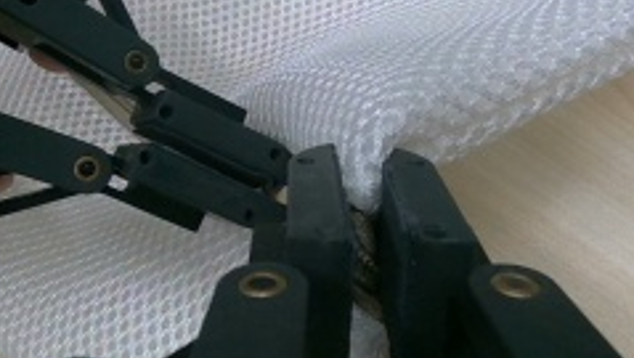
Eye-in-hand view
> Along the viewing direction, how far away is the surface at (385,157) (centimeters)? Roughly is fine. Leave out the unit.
11
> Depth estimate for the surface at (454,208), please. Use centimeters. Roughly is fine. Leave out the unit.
8
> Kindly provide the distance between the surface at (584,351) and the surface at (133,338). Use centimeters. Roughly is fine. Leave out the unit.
14
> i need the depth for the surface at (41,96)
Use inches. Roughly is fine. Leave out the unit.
9
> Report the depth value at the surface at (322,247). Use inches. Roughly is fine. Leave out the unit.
3
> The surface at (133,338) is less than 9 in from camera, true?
Yes.
